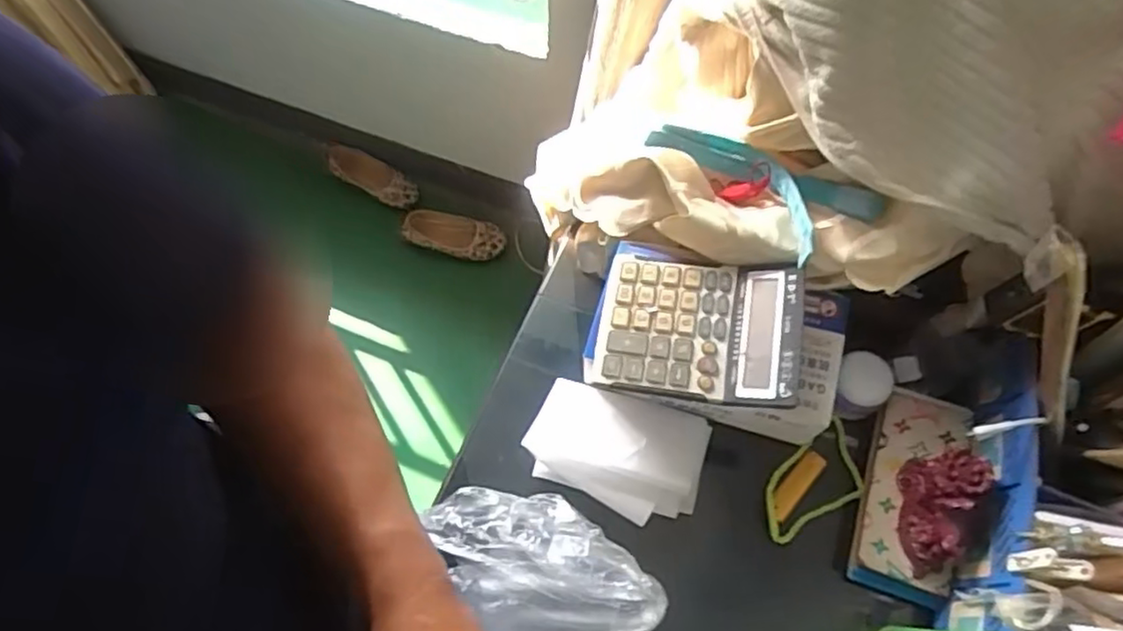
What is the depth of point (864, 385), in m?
0.617
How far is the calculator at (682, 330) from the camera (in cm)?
59.9
